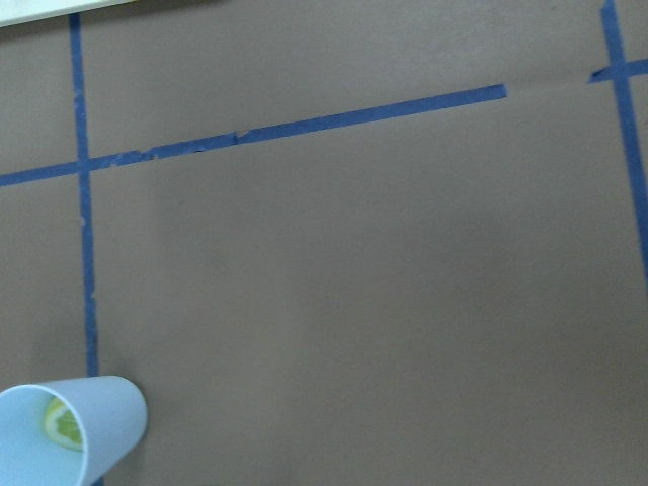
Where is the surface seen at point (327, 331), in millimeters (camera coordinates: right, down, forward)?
(2, 63, 328)

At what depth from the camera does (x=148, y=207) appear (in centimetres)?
36.0

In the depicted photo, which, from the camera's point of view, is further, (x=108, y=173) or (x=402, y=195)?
(x=108, y=173)

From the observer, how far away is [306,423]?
0.326m

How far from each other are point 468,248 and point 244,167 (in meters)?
0.171

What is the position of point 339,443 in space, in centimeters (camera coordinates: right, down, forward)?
(1.0, 13.9, 32.0)

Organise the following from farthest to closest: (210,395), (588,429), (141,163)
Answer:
(141,163) > (210,395) > (588,429)

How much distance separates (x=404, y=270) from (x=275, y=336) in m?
0.102

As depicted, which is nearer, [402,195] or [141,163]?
[402,195]

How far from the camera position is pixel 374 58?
0.339m

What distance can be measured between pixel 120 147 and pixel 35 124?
8.2 centimetres

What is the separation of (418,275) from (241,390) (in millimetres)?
150

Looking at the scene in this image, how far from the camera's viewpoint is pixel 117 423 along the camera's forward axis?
0.301 metres

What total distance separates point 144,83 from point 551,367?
361mm

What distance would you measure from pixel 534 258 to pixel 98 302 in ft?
1.043

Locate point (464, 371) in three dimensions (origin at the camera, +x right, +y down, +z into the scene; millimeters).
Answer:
(92, 86, 310)

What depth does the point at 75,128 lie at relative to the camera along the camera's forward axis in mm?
376

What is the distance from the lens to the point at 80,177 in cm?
37.2

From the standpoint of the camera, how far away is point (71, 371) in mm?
359

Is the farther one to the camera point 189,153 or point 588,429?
point 189,153

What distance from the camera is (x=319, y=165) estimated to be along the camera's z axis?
1.113 ft

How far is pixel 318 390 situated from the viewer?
32.6 centimetres

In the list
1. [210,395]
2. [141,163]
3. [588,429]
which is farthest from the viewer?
[141,163]
